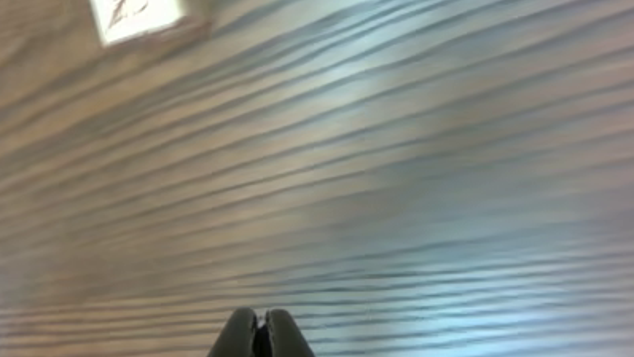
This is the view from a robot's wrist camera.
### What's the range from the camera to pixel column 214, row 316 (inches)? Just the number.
8.7

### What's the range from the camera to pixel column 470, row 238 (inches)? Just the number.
7.6

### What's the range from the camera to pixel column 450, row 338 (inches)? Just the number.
8.0

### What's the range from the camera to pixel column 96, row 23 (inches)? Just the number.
7.8

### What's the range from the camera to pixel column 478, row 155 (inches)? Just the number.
7.3

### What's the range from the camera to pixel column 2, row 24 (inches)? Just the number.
8.1

